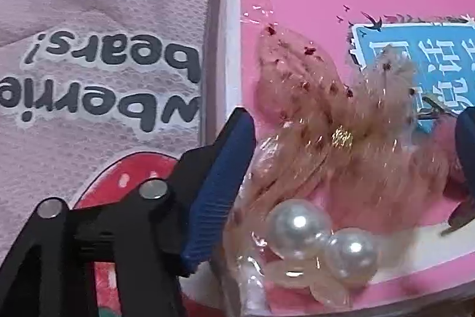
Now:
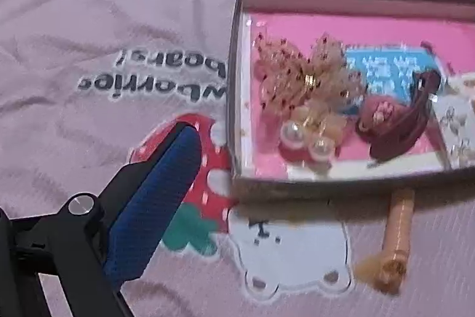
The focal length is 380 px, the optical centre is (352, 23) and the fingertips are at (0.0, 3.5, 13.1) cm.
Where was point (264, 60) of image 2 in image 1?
[263, 47]
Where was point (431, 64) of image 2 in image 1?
out of view
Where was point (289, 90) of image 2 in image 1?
[306, 104]
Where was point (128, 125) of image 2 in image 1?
[45, 172]
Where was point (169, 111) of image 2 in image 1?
[107, 148]
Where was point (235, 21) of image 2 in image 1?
out of view
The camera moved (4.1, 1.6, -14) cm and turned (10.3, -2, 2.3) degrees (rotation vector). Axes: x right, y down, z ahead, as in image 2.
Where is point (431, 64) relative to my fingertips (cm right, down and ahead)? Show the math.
Match in image 1: out of view, so can't triangulate
Depth by eye: about 38.0 cm
Right of the camera: about 8.0 cm
Down from the camera: about 4.3 cm
From the fingertips = (right, down, depth) - fingertips = (8.0, 4.3, 38.0) - (0.0, 3.5, 13.1) = (8.0, 0.8, 24.9) cm
Would the fingertips close on that exact spot? no
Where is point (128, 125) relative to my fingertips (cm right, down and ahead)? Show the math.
Match in image 1: (45, 172)
Lens distortion: too large to triangulate
Depth by eye: about 24.9 cm
Right of the camera: about -17.4 cm
Down from the camera: about 7.9 cm
From the fingertips = (right, down, depth) - fingertips = (-17.4, 7.9, 24.9) - (0.0, 3.5, 13.1) = (-17.4, 4.4, 11.8) cm
Would the fingertips close on that exact spot? no
